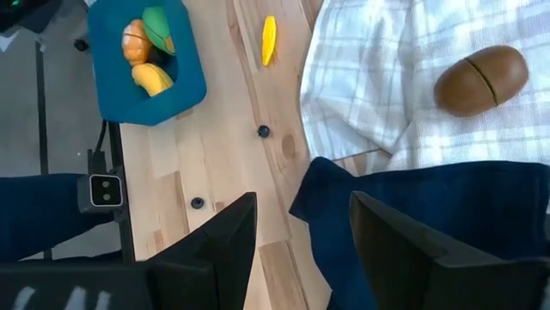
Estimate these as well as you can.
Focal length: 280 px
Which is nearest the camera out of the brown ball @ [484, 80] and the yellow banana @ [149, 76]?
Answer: brown ball
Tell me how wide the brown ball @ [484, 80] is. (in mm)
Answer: 46
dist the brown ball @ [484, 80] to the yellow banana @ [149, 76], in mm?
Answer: 376
